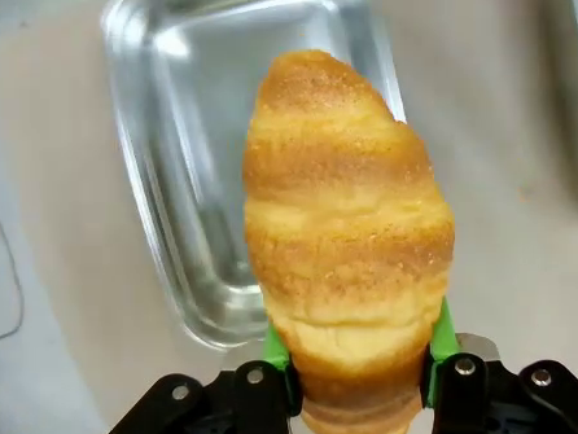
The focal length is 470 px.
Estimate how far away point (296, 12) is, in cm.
24.5
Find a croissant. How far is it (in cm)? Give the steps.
Location: (349, 220)
Edges: (259, 281), (452, 217)
Apparent size = √((452 − 259)² + (281 − 217)²) = 203 px
Real size ≈ 5.1 cm
Distance from the camera = focal length × real size / apparent size = 470 × 5.1 / 203 = 11.8 cm
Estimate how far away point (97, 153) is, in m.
0.256
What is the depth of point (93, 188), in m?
0.259
